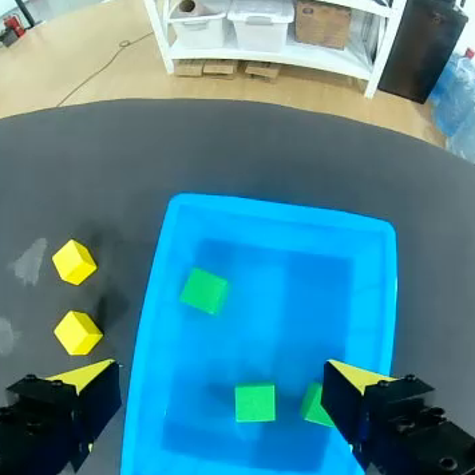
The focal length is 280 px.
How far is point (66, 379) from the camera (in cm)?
7.6
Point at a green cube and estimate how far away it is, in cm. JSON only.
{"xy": [205, 289], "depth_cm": 22.1}
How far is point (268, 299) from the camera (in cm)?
24.5
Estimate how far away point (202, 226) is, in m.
0.235
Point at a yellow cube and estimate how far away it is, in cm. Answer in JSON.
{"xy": [75, 262], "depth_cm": 24.3}
